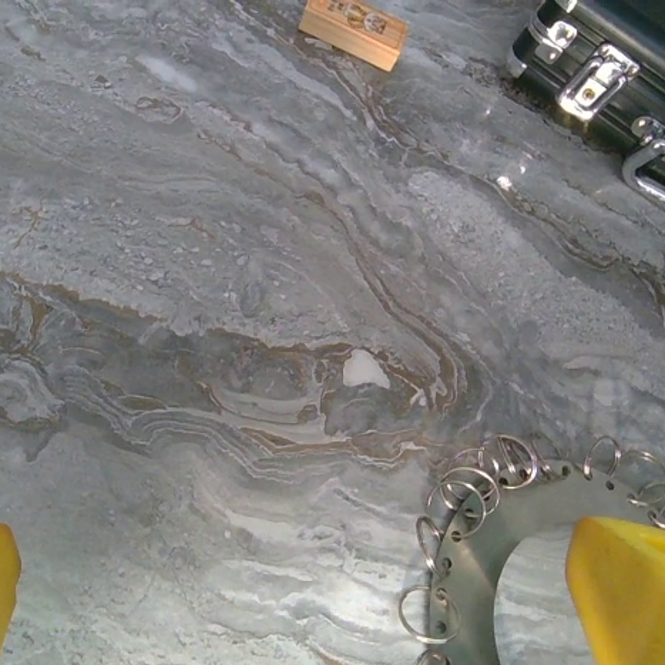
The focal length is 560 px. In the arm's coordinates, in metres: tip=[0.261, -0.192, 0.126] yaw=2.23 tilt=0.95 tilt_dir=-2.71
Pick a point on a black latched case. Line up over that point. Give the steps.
Black latched case: at (637, 70)
Spot straight below the gripper: (189, 589)
Gap right in the image ≈ 0.216 m
Gap up in the image ≈ 0.263 m
Image right, in the arm's axes = (cos(yaw), sin(yaw)) = (cos(2.23), sin(2.23)) = (-0.612, 0.790)
Image up, in the arm's axes = (-sin(yaw), cos(yaw)) = (-0.790, -0.612)
Move = gap right * image right + gap up * image up = 0.216 * (-0.612, 0.790) + 0.263 * (-0.790, -0.612) = (-0.340, 0.010) m
Target = tip + move = (0.261, -0.192) + (-0.340, 0.010) = (-0.079, -0.182) m
Length of the move = sqrt((-0.340)^2 + 0.010^2) = 0.340 m
Already lined up (within 0.02 m)? 0.340 >= 0.02, so no
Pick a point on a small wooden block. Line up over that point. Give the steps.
Small wooden block: at (358, 29)
Spot straight below the gripper: (189, 589)
Gap right in the image ≈ 0.069 m
Gap up in the image ≈ 0.293 m
Image right, in the arm's axes = (cos(yaw), sin(yaw)) = (cos(2.23), sin(2.23)) = (-0.612, 0.790)
Image up, in the arm's axes = (-sin(yaw), cos(yaw)) = (-0.790, -0.612)
Move = gap right * image right + gap up * image up = 0.069 * (-0.612, 0.790) + 0.293 * (-0.790, -0.612) = (-0.274, -0.125) m
Target = tip + move = (0.261, -0.192) + (-0.274, -0.125) = (-0.013, -0.317) m
Length of the move = sqrt((-0.274)^2 + (-0.125)^2) = 0.301 m
Already lined up (within 0.02 m)? 0.301 >= 0.02, so no
